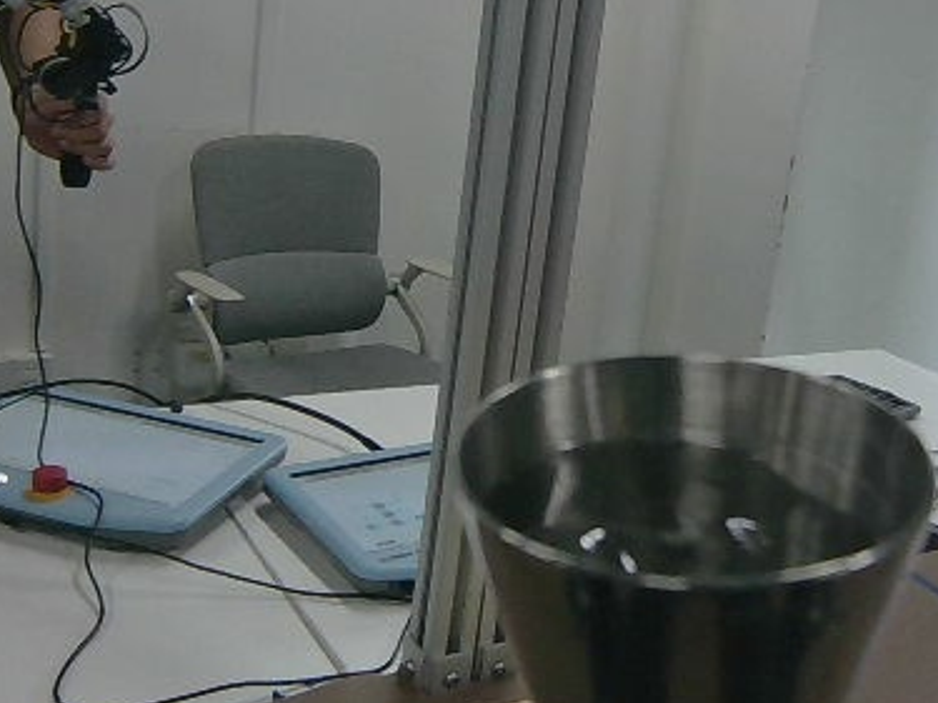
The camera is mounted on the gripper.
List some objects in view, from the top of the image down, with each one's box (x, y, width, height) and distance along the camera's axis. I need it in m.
- gray office chair: [170, 135, 280, 263], 2.447 m
- red button: [33, 465, 35, 30], 0.988 m

